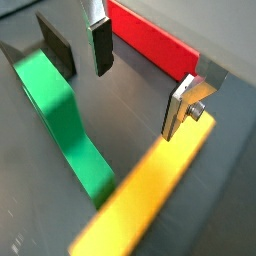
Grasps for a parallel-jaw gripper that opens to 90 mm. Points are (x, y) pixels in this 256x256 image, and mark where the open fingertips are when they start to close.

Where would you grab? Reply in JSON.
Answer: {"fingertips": [[42, 145], [87, 106]]}

